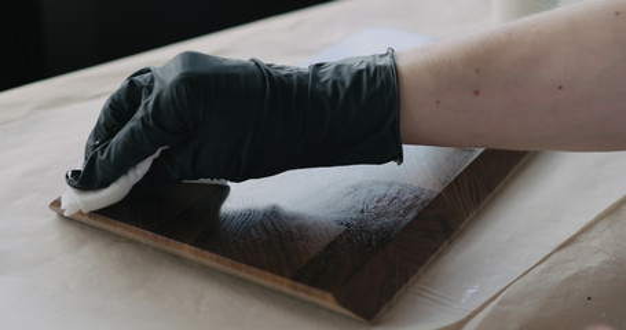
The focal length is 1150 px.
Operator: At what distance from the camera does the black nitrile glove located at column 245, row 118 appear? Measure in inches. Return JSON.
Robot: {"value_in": 25.8}
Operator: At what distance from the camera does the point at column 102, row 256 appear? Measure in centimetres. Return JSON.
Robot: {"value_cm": 69.1}
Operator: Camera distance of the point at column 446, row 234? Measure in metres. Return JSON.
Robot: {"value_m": 0.681}
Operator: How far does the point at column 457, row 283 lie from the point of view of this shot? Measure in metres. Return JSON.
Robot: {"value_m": 0.658}
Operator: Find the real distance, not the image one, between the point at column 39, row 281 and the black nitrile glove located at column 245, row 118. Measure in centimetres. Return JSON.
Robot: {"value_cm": 15.5}
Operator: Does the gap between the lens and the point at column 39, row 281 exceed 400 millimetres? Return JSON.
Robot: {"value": true}
